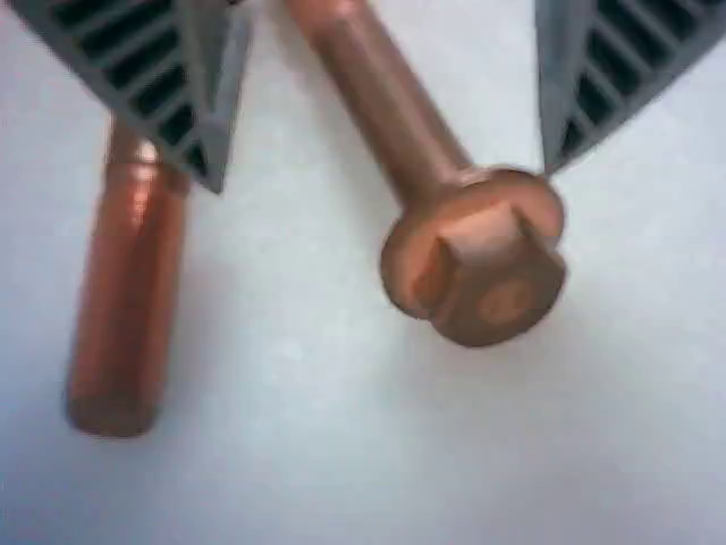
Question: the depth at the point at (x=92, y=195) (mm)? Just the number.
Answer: 143

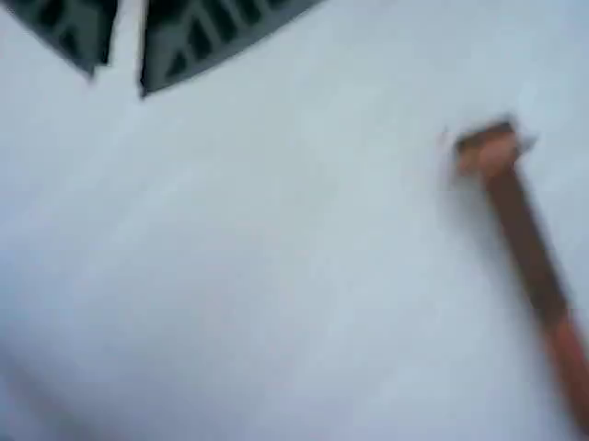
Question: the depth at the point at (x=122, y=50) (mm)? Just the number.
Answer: 226

